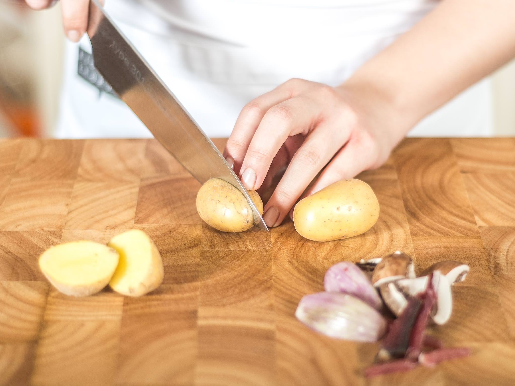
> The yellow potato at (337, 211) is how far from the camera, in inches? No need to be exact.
roughly 22 in
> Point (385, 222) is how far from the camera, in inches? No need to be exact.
roughly 23 in
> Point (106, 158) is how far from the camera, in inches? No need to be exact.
roughly 25 in
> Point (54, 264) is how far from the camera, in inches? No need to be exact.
roughly 20 in
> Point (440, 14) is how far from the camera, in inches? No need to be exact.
roughly 26 in
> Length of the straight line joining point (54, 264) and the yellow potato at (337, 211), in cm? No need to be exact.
roughly 19 cm
